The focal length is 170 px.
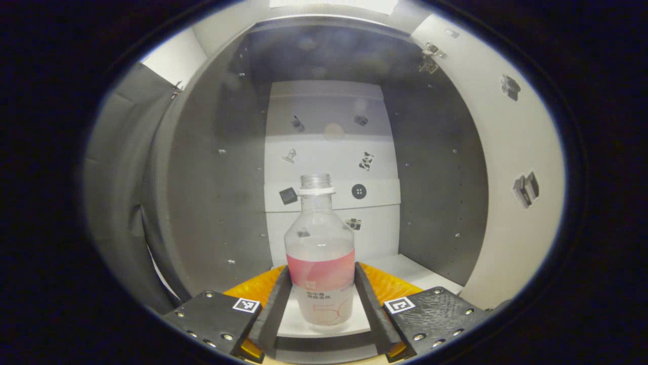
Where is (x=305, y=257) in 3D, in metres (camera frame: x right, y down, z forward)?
(-0.013, 0.060, 0.105)

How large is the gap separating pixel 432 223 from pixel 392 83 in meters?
0.453

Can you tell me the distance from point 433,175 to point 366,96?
36.9 cm

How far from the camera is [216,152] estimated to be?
16.9cm

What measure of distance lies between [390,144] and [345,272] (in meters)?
0.431

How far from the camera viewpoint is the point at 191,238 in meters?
0.108

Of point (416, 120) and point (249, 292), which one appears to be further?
point (416, 120)

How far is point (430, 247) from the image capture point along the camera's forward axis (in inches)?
10.65

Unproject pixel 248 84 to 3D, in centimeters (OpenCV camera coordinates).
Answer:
(-14.9, -22.6, 24.0)

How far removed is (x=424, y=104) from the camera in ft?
0.852

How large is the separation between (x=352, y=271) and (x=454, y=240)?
0.229 meters

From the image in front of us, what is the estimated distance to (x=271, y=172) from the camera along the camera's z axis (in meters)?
0.404

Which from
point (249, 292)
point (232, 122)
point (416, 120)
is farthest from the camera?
point (416, 120)

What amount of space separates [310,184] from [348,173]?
1.008ft

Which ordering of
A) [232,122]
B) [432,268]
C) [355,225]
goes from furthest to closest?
[355,225] > [432,268] > [232,122]

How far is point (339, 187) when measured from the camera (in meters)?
0.411

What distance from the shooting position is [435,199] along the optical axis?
271mm

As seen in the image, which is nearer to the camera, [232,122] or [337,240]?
[337,240]

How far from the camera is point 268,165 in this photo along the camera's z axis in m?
0.406

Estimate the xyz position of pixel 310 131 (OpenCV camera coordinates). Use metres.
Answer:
(-0.035, -0.168, 0.426)

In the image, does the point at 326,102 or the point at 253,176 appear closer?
the point at 253,176

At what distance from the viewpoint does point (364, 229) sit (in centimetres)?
40.4

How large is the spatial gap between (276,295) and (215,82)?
0.257m
